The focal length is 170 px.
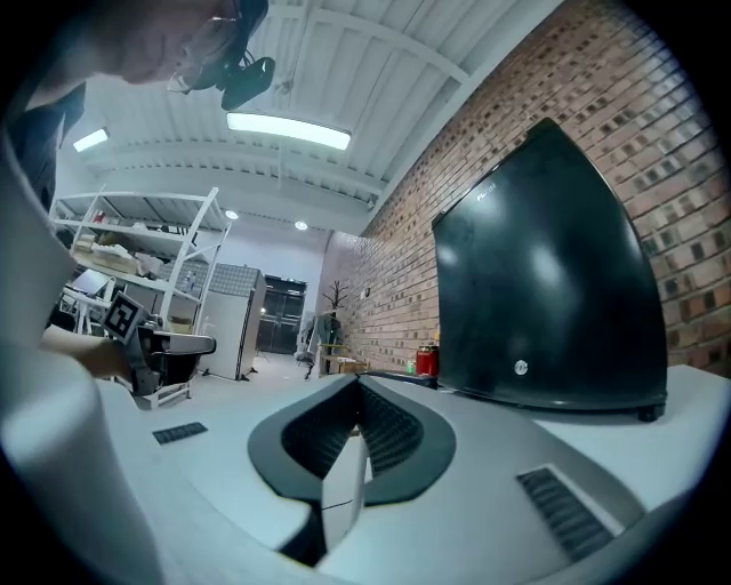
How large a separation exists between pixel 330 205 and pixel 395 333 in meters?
1.94

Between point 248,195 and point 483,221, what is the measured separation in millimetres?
2757

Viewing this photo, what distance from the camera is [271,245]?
577.6 cm

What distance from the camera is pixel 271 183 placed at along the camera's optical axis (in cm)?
202.4

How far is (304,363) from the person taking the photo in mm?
4683

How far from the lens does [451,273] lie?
14.71 inches

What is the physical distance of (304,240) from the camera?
20.457 ft

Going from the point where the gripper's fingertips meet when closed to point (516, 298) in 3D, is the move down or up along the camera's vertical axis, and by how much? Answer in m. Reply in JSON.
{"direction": "up", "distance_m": 0.041}

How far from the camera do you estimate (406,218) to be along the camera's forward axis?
54.94 inches

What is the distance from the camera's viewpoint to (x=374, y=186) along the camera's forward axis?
2.02 m

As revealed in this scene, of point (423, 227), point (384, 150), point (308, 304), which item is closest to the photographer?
point (423, 227)

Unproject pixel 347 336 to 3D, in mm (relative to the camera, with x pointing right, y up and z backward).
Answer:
(-210, -616, -2274)

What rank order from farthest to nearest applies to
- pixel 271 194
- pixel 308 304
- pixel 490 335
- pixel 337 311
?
pixel 308 304 > pixel 337 311 > pixel 271 194 > pixel 490 335

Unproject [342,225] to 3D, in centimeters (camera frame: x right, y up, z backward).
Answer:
(-32.3, 99.2, -251.4)

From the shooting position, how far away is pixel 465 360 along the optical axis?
0.29 m

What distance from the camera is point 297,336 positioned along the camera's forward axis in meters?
5.84

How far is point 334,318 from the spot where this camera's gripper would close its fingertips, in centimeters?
235.8

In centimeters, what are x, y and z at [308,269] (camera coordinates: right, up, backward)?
(-199.6, 80.2, -614.3)

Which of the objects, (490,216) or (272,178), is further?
(272,178)

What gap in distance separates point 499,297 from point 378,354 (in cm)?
128.9

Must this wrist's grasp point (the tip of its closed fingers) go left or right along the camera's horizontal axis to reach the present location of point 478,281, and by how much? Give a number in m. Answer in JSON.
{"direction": "right", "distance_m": 0.229}

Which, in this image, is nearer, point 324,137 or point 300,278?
point 324,137

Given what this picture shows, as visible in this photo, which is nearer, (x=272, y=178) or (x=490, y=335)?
(x=490, y=335)

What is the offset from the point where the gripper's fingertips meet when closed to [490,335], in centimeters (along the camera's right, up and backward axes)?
(22.7, -2.4, -14.8)

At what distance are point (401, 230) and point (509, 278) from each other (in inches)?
51.50

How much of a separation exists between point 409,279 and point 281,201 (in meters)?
2.03

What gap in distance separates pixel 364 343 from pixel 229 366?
7.070ft
